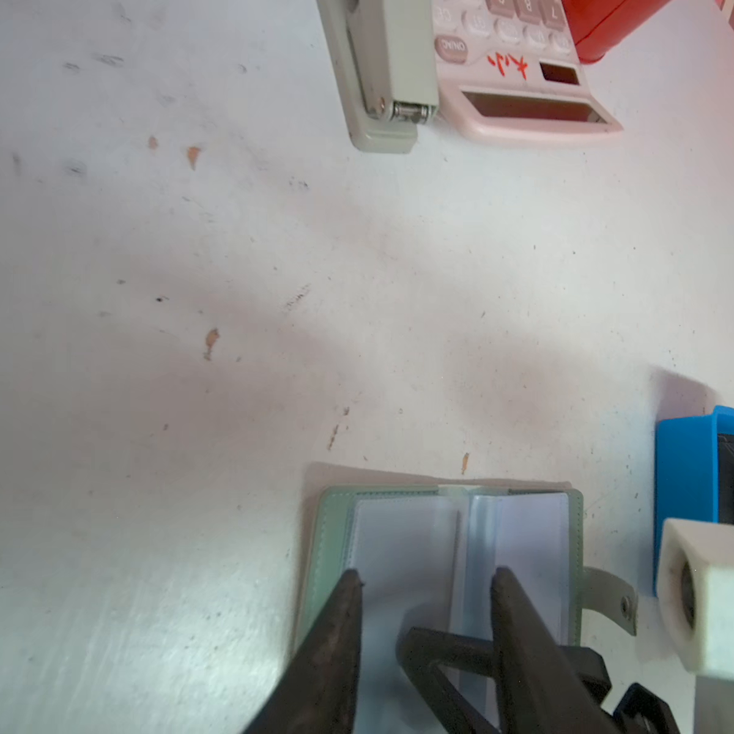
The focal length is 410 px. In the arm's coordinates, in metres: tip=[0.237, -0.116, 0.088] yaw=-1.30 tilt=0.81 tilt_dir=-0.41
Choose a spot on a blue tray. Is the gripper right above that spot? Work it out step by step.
Blue tray: at (685, 484)
Spot straight below the gripper: (312, 527)
Error right in the image ≈ 0.237 m
Error up in the image ≈ -0.002 m
Image right, in the arm's axes = (cos(yaw), sin(yaw)) = (cos(-1.30), sin(-1.30)) = (0.267, -0.964)
Image up, in the arm's axes = (-sin(yaw), cos(yaw)) = (0.964, 0.267)
Move = error right * image right + error up * image up = 0.237 * (0.267, -0.964) + (-0.002) * (0.964, 0.267) = (0.061, -0.229) m
Target = tip + move = (0.237, -0.116) + (0.061, -0.229) = (0.298, -0.345) m
Distance to move = sqrt(0.061^2 + (-0.229)^2) = 0.237 m
Lined up (within 0.02 m)? 0.237 >= 0.02, so no
